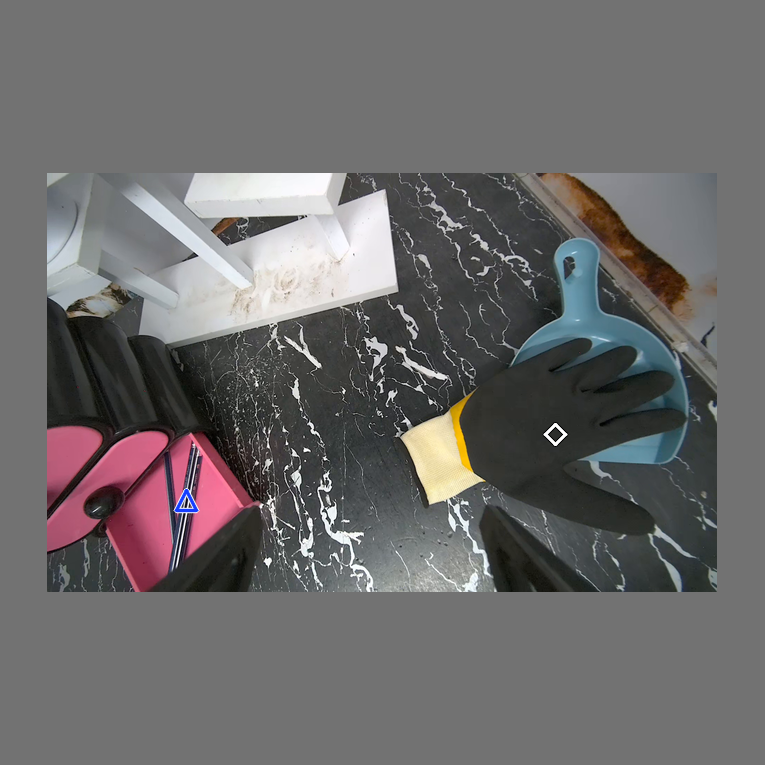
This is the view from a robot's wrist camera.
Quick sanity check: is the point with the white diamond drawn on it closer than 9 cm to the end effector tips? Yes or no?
no

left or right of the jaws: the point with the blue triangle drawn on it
left

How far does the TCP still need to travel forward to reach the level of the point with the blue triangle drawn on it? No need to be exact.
16 cm

